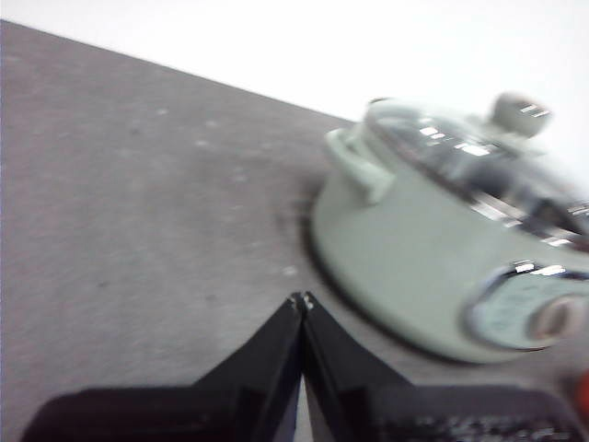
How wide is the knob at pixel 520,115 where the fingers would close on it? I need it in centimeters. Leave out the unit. 2.8
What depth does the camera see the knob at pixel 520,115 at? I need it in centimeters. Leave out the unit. 33.3
